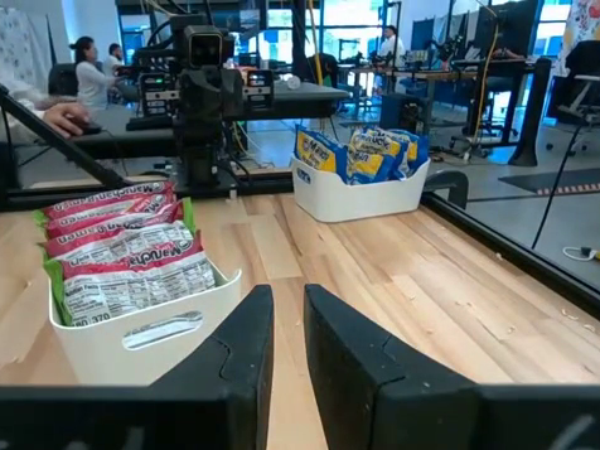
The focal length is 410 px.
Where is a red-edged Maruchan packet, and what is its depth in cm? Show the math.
Position in the image: (161, 188)
Edge pixels: (42, 214), (173, 185)
Size in the image = sqrt((173 - 42)^2 + (214 - 185)^2) = 134 px
Physical size ≈ 12.8 cm
Depth = focal length * physical size / size in the image = 410 * 12.8 / 134 = 39.2 cm
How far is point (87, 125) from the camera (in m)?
1.022
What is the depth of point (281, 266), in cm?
49.5
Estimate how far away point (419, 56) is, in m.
4.709
